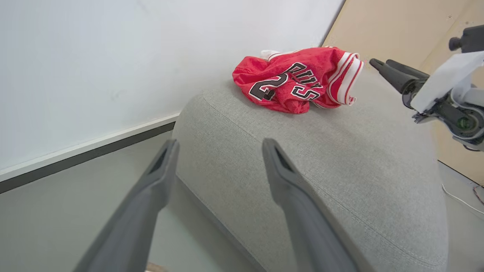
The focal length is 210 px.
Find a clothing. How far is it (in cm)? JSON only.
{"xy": [300, 79], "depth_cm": 39.8}
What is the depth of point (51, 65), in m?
0.412
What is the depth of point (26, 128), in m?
0.438
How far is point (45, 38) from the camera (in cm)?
37.9
